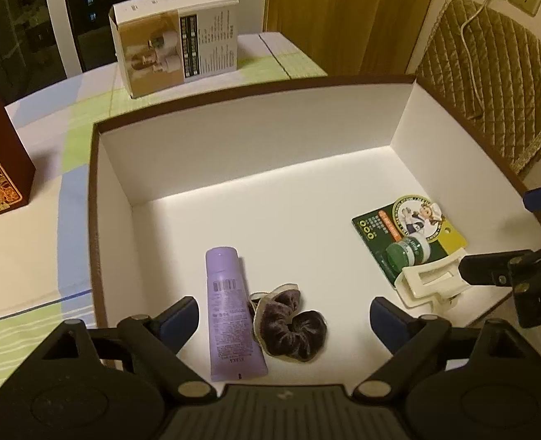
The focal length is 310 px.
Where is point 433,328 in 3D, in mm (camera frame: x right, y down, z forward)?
(52, 35, 84)

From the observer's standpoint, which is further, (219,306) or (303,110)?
(303,110)

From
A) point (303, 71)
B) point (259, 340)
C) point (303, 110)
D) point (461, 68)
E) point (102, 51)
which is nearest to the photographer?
point (259, 340)

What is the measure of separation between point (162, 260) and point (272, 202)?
12.8 centimetres

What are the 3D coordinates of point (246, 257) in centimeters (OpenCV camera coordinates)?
(-2.3, 3.5, 28.9)

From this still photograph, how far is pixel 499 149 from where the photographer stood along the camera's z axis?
0.563 meters

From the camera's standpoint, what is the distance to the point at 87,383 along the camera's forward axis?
54 mm

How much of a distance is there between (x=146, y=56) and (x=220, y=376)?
0.419 m

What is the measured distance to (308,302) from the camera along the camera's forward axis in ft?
0.880

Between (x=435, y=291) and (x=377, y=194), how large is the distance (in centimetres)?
13.8

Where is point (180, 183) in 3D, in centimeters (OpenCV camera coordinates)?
(-9.5, -3.9, 31.4)

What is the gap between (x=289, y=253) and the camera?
29.4 cm

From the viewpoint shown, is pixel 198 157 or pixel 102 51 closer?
pixel 198 157

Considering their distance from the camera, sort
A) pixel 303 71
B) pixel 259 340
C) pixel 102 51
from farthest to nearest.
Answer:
pixel 102 51
pixel 303 71
pixel 259 340

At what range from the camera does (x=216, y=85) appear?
45.1 cm

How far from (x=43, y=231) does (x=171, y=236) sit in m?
0.166

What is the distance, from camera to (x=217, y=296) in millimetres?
243

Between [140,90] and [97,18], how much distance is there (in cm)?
177.3

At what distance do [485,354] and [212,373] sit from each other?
8.28 inches

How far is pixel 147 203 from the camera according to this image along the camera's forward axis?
31.5cm

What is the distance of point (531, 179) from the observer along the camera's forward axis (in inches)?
22.45

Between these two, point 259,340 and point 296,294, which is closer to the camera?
point 259,340

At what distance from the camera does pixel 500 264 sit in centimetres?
12.7
